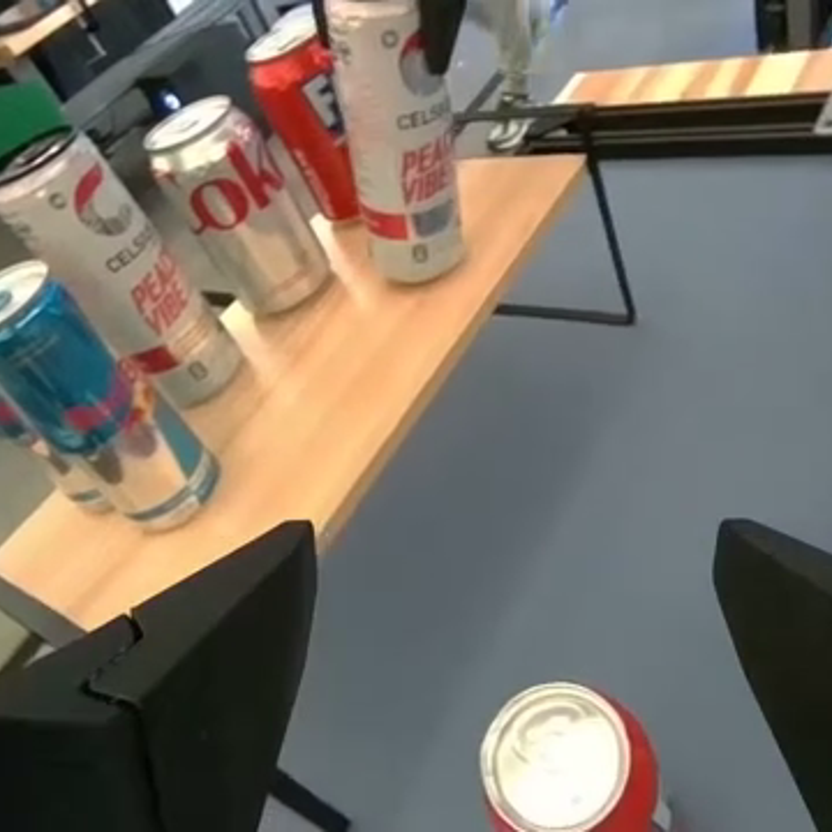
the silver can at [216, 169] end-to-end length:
0.120 m
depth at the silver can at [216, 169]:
0.388 m
